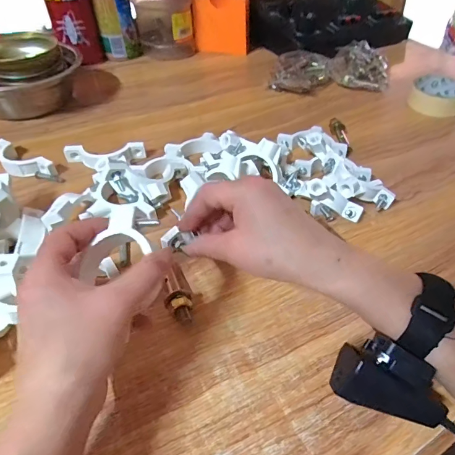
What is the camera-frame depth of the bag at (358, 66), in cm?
65.8
